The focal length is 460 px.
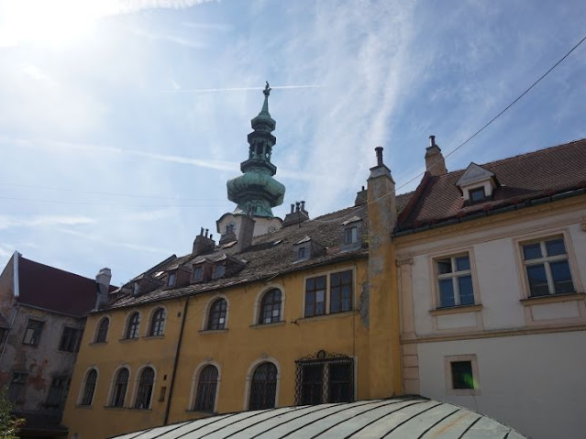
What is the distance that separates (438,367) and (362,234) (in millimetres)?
5487

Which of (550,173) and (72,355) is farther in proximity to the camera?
(72,355)

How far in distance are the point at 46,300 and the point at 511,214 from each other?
2574cm

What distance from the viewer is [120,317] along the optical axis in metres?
23.7

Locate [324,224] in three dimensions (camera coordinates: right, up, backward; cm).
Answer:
(147, -22, -2194)

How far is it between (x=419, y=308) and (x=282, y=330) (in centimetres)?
515

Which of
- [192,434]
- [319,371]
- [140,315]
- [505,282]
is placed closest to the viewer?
[192,434]

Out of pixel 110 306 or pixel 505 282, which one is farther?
pixel 110 306

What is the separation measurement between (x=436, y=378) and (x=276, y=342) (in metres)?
5.89

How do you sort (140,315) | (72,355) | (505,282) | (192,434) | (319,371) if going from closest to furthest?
(192,434) < (505,282) < (319,371) < (140,315) < (72,355)

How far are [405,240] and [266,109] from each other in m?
35.9

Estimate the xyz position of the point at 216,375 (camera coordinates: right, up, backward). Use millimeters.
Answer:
(-2954, -6044, -17868)

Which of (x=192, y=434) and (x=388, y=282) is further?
(x=388, y=282)

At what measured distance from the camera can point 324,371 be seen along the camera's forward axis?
47.9 ft

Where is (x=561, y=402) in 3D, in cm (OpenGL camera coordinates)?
(592, -404, -1031)

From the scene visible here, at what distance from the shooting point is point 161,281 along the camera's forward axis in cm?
2579

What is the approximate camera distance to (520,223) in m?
12.6

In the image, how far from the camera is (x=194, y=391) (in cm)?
1827

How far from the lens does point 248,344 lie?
56.2 feet

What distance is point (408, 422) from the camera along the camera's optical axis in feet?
28.9

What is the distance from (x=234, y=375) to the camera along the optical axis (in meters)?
17.0

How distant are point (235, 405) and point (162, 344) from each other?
5677mm

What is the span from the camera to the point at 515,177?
14.5 meters
